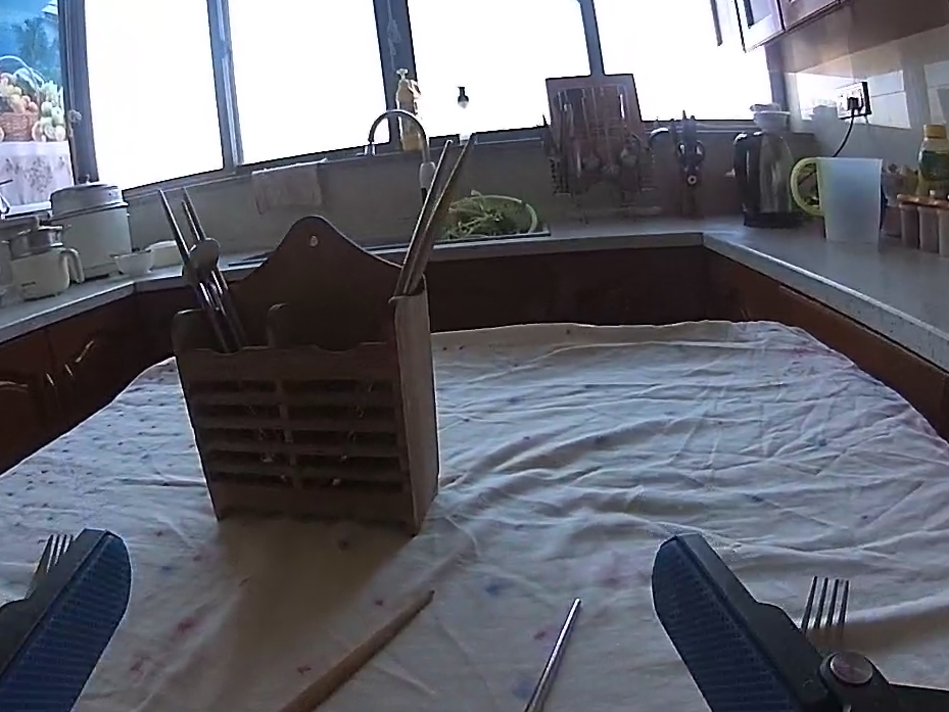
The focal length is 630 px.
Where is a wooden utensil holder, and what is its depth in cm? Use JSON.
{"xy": [325, 423], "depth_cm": 36.1}
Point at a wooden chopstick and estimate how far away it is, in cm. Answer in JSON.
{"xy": [331, 680], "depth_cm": 24.7}
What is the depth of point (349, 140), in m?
2.139
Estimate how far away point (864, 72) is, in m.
1.155
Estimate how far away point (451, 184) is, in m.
0.366
